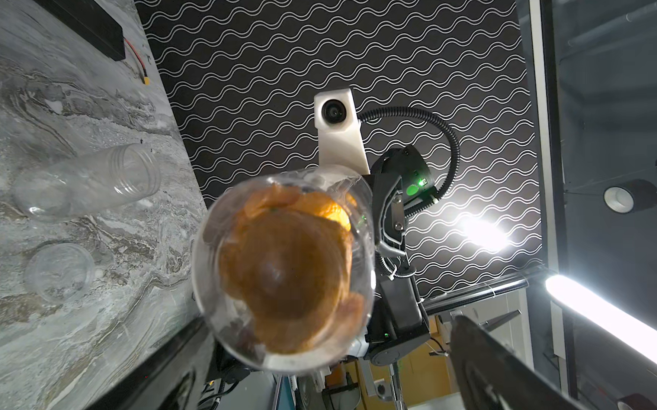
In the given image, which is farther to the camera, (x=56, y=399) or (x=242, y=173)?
(x=242, y=173)

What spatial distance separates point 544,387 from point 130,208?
524 mm

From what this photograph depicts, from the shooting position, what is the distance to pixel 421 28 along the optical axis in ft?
2.030

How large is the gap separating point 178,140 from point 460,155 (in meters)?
0.738

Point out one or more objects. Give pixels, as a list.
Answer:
- clear lid (60, 269)
- empty clear jar (88, 179)

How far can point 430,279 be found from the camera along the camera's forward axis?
0.766 meters

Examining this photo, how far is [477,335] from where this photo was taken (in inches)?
3.23

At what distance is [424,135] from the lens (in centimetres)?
67.1

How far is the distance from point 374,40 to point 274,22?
0.260 meters

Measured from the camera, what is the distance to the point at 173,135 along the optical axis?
0.587 meters

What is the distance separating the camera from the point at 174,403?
8.3 cm

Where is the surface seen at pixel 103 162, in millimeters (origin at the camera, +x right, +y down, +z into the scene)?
(-243, -43, 271)

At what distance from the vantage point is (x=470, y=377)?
0.283 ft

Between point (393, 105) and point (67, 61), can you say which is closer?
point (67, 61)

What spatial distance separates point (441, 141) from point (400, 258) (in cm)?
53.9

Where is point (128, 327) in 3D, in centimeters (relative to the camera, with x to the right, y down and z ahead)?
(-29.0, 16.6, 37.8)

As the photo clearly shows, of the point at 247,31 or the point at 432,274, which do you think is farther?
the point at 432,274

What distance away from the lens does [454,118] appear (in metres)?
0.664
